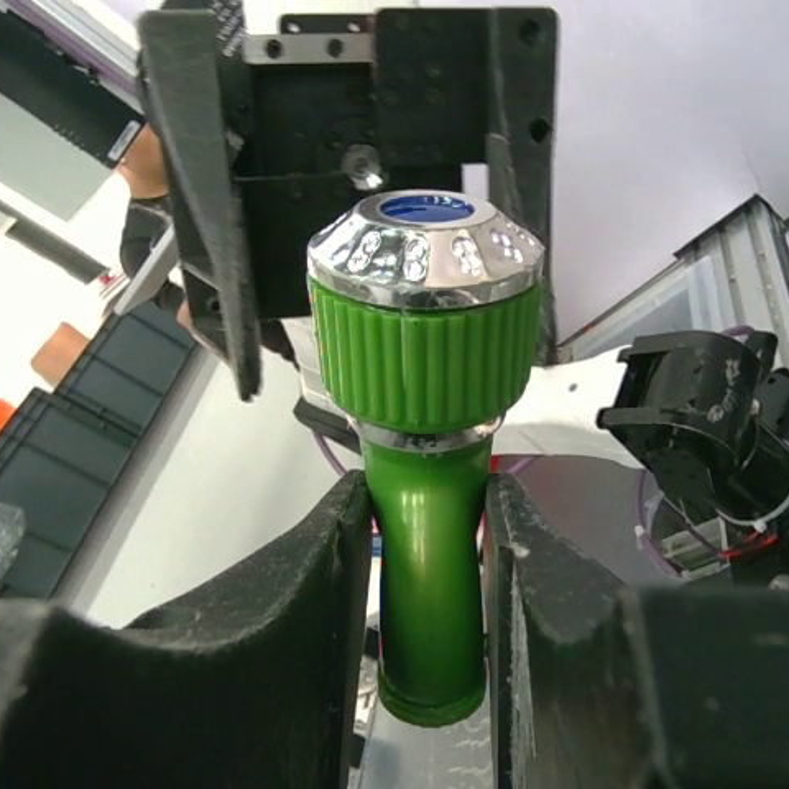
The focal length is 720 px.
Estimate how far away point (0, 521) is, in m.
1.807
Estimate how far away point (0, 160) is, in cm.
258.6
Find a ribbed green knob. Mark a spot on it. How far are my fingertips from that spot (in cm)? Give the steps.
Where the fingertips would meet: pixel (428, 486), depth ≈ 14.9 cm
Ribbed green knob: pixel (423, 262), depth ≈ 10.3 cm
Ahead = object depth - fingertip depth = 10.3 - 14.9 = -4.6 cm
Right of the fingertips ≈ 0.2 cm
Down from the fingertips ≈ -3.8 cm
Total distance = sqrt(ahead^2 + right^2 + down^2) = sqrt((-4.6)^2 + 0.2^2 + (-3.8)^2) = 6.0 cm
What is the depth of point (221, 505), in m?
2.244
